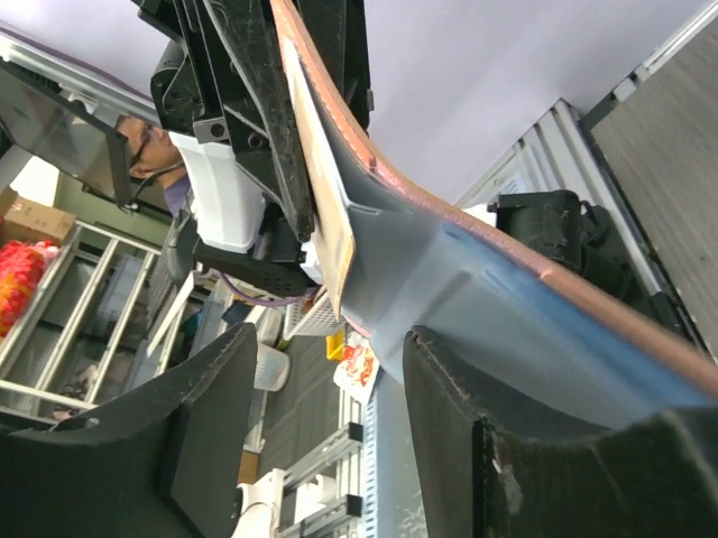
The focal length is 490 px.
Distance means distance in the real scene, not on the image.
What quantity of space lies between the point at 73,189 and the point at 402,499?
4.428 m

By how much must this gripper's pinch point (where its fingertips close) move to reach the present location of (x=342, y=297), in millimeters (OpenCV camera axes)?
(5, -11, 10)

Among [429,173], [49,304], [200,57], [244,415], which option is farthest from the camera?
[49,304]

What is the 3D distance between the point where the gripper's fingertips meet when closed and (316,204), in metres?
0.043

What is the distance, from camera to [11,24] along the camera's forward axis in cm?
56.9

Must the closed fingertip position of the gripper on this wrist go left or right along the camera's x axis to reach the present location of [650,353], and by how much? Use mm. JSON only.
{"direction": "right", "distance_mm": 69}

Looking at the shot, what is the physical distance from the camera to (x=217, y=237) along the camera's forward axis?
47.3cm

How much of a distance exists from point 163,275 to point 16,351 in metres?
3.423

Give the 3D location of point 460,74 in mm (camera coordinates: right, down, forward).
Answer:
(133, -256, 647)

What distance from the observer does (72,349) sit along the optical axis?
3.628m

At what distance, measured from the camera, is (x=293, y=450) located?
3.085m

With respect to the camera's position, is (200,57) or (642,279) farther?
(642,279)

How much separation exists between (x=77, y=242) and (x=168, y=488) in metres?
4.572

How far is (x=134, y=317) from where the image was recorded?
3921mm

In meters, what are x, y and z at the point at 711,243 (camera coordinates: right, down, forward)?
(0.296, -0.021, 0.418)

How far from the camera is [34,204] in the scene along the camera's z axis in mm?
3775

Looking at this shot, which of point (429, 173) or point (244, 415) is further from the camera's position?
point (429, 173)

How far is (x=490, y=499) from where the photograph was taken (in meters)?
0.065

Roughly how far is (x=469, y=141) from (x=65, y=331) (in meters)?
3.820

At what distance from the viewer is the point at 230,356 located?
110 millimetres

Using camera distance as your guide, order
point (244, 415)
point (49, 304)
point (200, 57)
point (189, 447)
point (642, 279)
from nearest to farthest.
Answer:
point (189, 447), point (244, 415), point (200, 57), point (642, 279), point (49, 304)

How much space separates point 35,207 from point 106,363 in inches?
55.54

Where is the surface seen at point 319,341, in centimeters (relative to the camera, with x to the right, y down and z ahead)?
(-28.2, 50.7, 339.0)

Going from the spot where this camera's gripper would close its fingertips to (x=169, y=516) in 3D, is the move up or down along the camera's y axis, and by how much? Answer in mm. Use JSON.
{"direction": "down", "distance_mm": 17}

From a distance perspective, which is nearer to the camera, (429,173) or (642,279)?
(642,279)

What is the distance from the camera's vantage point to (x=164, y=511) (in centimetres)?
6.8

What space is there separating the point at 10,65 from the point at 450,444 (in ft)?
2.026
